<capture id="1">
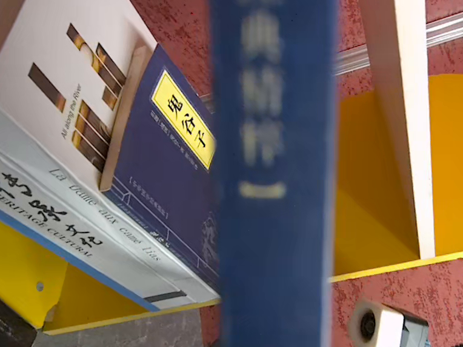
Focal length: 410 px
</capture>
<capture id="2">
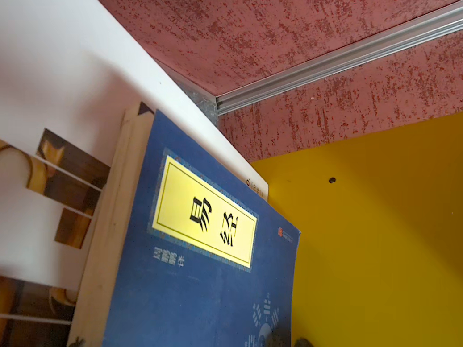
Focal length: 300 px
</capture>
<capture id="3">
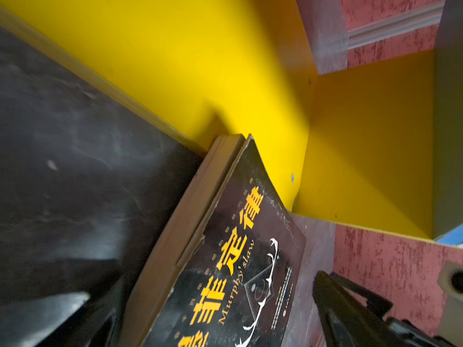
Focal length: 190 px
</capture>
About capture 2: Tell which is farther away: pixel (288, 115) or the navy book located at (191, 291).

Between the navy book located at (191, 291) and pixel (288, 115), the one that lies farther from the camera is pixel (288, 115).

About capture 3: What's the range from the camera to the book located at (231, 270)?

The book located at (231, 270) lies at roughly 119 mm from the camera.

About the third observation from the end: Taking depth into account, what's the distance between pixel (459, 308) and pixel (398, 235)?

As the crow flies, pixel (459, 308) to pixel (398, 235) is 476 mm.

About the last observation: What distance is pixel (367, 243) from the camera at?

Seen from the camera, pixel (367, 243) lies at a depth of 578 mm.

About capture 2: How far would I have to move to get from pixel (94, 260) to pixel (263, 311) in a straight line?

The direct distance between pixel (94, 260) and pixel (263, 311) works out to 124 mm.

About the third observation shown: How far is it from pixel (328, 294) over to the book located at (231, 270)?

The real-world distance between pixel (328, 294) and the book located at (231, 270) is approximately 54 mm.

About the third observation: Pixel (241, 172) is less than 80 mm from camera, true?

No

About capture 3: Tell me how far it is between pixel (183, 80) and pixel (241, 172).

A straight line from pixel (183, 80) to pixel (241, 172) would be 58 mm long.

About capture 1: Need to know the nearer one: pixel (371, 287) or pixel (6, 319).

Between pixel (371, 287) and pixel (6, 319), the one that comes first in depth is pixel (6, 319).

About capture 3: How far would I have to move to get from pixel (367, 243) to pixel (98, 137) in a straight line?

distance from pixel (367, 243) to pixel (98, 137) is roughly 694 mm

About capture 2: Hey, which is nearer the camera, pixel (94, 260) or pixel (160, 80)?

Of pixel (160, 80) and pixel (94, 260), the one nearer the lens is pixel (94, 260).

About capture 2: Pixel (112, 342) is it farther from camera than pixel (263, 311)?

No

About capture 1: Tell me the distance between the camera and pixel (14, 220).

In camera coordinates, pixel (14, 220) has a depth of 286 mm.

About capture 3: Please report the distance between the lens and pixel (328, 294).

As far as I can tell, pixel (328, 294) is 85 mm from the camera.

